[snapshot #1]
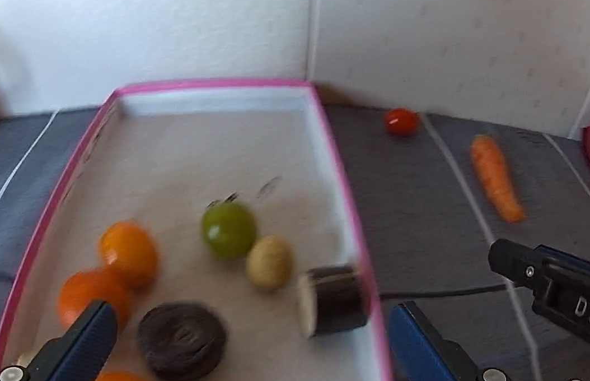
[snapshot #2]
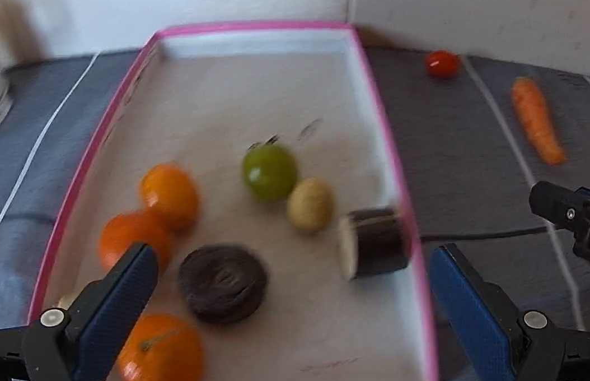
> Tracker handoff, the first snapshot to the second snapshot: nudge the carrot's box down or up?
Up.
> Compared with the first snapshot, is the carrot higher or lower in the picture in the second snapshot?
Higher.
